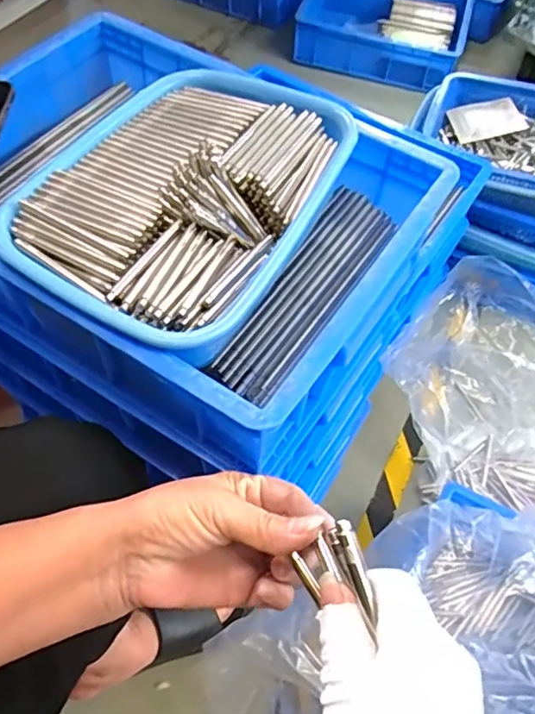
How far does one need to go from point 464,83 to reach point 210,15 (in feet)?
2.890

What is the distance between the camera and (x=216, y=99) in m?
0.528

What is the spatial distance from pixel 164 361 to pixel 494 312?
0.793m

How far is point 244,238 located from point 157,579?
0.252m

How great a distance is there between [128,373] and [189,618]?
1.222 feet

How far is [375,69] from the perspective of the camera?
1.419m

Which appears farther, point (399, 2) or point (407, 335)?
point (399, 2)

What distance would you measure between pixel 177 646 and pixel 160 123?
0.567m

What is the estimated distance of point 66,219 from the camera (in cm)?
42.4

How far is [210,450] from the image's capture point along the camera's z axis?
1.453 feet

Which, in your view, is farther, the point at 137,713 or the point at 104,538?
the point at 137,713

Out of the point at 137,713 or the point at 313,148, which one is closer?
the point at 313,148

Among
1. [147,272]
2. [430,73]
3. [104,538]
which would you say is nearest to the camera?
[104,538]

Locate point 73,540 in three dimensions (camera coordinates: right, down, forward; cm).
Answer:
(-10.5, 10.0, 30.7)

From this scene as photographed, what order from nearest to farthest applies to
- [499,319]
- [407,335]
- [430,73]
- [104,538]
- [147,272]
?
[104,538] < [147,272] < [407,335] < [499,319] < [430,73]

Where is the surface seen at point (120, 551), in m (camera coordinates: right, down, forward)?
(-0.079, 0.105, 0.305)

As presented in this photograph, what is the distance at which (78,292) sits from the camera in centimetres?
38.2

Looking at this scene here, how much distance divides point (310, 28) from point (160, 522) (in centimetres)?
143.5

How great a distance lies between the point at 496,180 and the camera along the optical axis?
851 millimetres

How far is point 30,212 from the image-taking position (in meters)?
0.422

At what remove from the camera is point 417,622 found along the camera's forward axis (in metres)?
0.268

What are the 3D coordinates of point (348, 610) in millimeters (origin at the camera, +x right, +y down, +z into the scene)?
(39, 124, 276)

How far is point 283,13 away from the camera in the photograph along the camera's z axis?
61.20 inches
